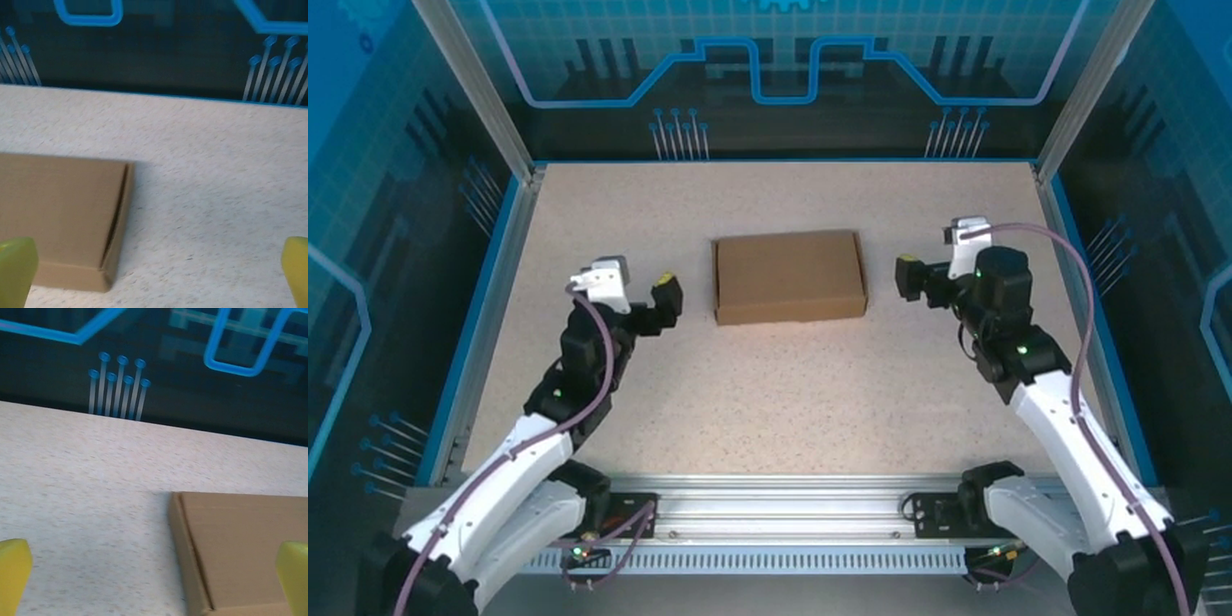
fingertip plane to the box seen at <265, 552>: 6.2 inches.
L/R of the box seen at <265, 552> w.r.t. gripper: Right.
